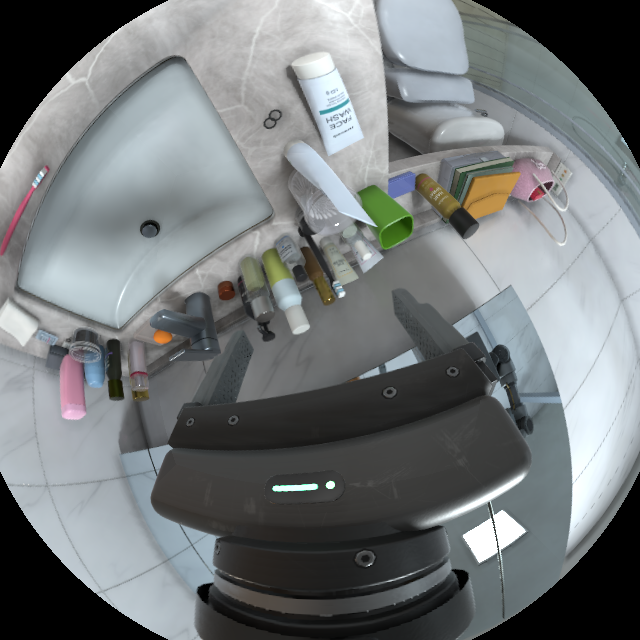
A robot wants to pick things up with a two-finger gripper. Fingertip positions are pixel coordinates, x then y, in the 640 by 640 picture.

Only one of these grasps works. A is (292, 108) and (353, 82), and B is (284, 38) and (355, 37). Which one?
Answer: A

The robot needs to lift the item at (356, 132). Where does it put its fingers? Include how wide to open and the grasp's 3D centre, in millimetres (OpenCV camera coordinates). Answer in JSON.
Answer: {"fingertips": [[292, 98], [353, 92]], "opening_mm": 77, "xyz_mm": [5, -256, 144]}

